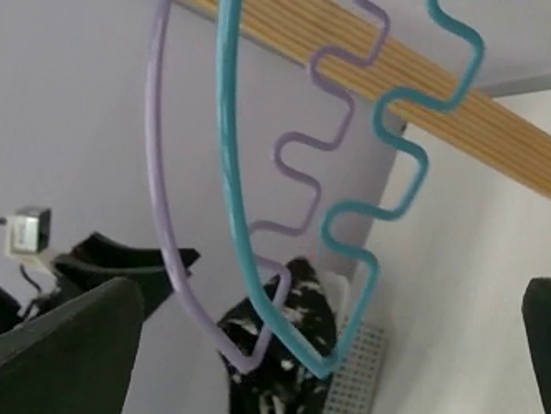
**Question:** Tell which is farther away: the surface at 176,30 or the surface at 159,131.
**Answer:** My answer is the surface at 176,30.

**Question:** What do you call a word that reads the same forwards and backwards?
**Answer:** A word that reads the same in both directions is called a palindrome.

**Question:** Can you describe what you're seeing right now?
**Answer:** A purple and a teal wavy-sided hanger hang by a wooden bar near pale walls, with a black-and-white patterned item and some dark equipment behind them.

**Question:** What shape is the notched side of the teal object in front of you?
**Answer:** Wavy, with repeated rounded steps

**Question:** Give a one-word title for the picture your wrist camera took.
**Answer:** Hangers

